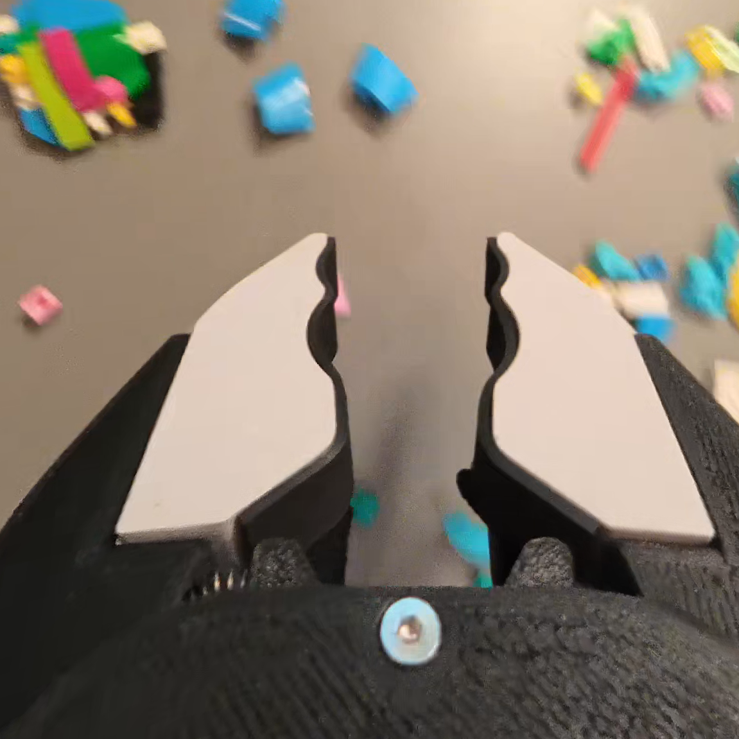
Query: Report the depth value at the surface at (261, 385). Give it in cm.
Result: Its depth is about 9 centimeters.
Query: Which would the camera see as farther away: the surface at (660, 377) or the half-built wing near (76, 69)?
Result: The half-built wing near (76, 69) is the farther one.
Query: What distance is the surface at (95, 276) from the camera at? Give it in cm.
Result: That's 17 centimeters.
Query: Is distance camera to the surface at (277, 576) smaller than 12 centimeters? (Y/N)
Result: Y
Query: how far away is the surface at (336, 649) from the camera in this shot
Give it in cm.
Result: 5 centimeters or so.
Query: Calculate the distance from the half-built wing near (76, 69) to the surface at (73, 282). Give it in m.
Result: Around 0.07 meters, point to point.
